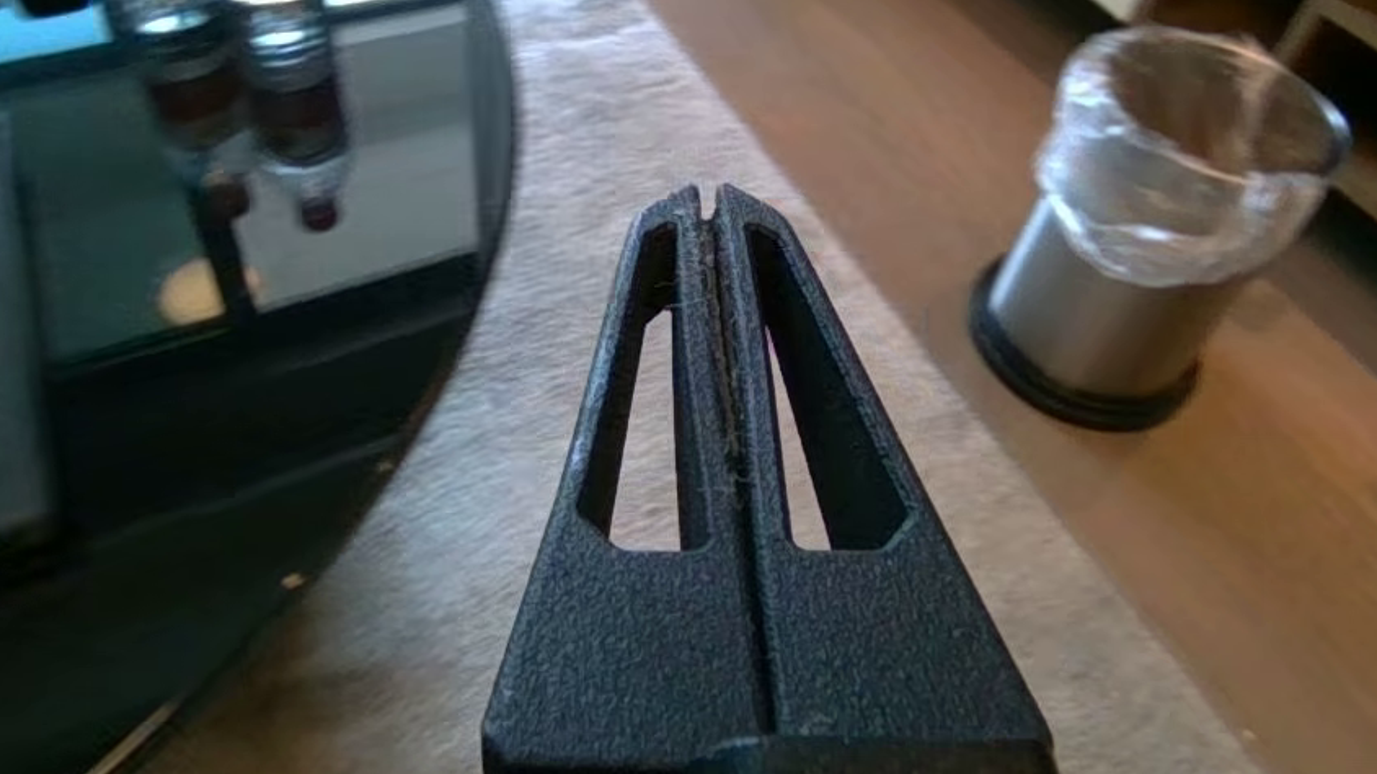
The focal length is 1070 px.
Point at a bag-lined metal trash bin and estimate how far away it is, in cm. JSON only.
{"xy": [1147, 231], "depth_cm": 81.7}
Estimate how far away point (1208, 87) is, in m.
0.929
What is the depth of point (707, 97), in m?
1.320
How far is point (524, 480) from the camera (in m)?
0.942
